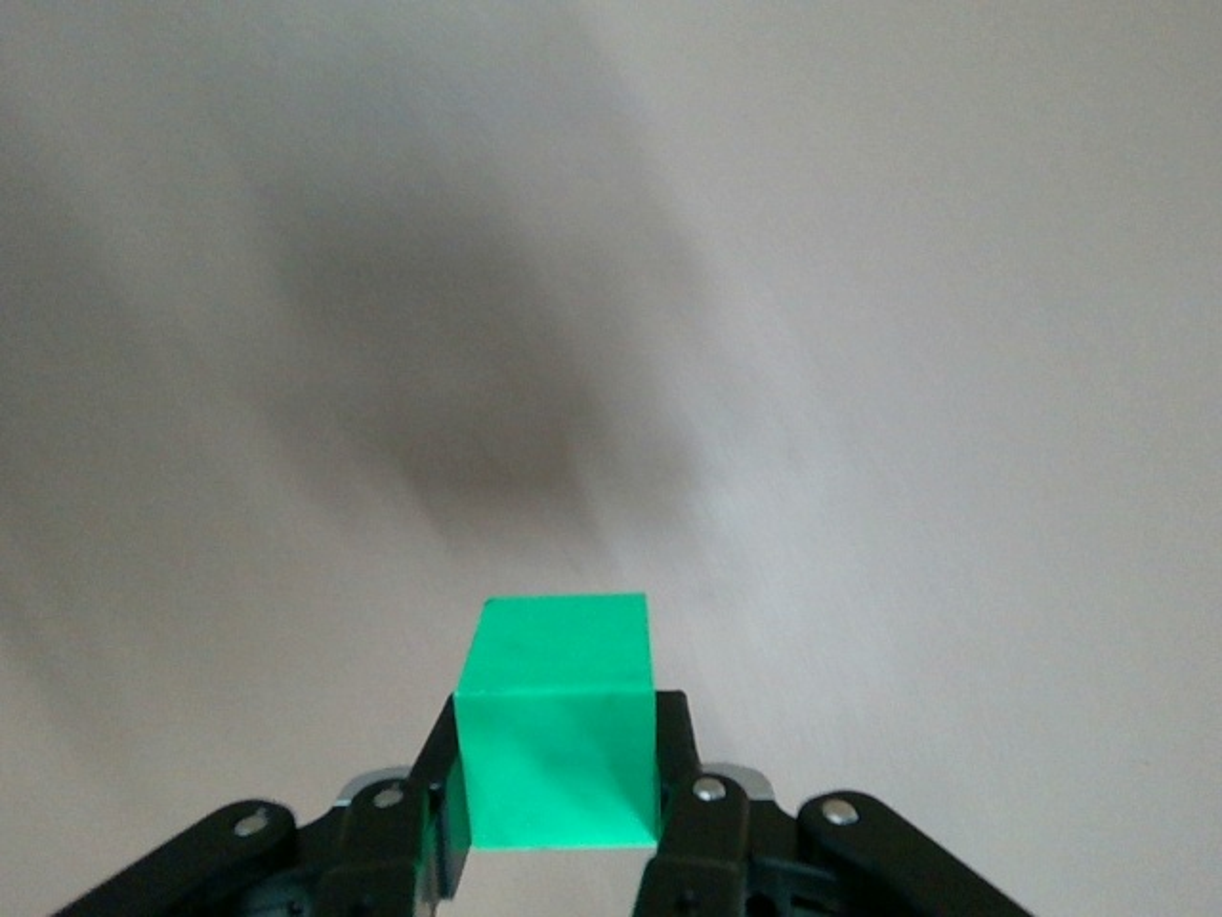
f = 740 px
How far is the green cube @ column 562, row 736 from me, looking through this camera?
12.5cm, roughly.
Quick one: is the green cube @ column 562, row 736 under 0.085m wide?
Yes
